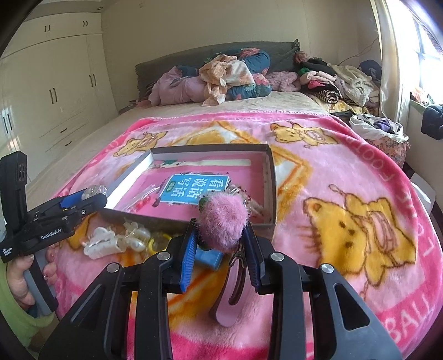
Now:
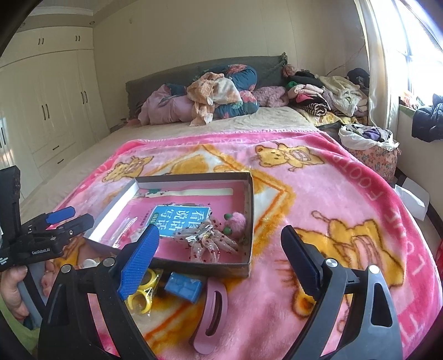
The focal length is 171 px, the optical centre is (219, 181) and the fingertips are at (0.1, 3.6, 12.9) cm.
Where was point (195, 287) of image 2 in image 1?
[217, 252]
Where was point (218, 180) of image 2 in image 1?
[235, 151]
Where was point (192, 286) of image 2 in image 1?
[214, 252]
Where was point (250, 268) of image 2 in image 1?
[274, 232]
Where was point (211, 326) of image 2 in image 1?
[233, 295]
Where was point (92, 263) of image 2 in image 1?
[102, 231]
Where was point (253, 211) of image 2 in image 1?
[275, 179]
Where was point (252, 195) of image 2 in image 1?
[272, 165]
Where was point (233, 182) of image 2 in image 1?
[251, 153]
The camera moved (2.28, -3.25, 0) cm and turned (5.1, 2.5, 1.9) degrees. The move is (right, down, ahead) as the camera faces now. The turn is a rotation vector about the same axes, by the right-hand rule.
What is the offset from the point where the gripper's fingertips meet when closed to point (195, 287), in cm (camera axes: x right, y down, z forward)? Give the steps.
Match in image 1: (217, 252)
Lens distortion: too large to triangulate
Depth ≈ 17.7 cm
Right of the camera ≈ -3.0 cm
Down from the camera ≈ 12.8 cm
Offset = (right, down, depth) − fingertips = (-3.0, 12.8, 17.7) − (0.1, 3.6, 12.9) = (-3.1, 9.2, 4.8) cm
Between the fingers? no
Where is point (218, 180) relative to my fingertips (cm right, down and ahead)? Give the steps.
Match in image 1: (235, 151)
Lens distortion: small
Without the rotation = (235, 151) rotated by (-5.1, -2.5, -1.9) degrees = (227, 166)
Disparity in y = 166 − 180 = -14 px
Pixels from centre = 166 − 181 = -15 px
Depth = (focal length × move down − pixels from centre × move ahead) / disparity = (171 × (-3.25) − (-15) × 0) / (-14) = (-555.75 − 0) / (-14) = -555.75 / (-14) = 39.7 cm
Right of the camera ≈ -0.4 cm
Down from the camera ≈ -0.4 cm
Offset = (right, down, depth) − fingertips = (-0.4, -0.4, 39.7) − (0.1, 3.6, 12.9) = (-0.5, -4.0, 26.8) cm
Between the fingers? no
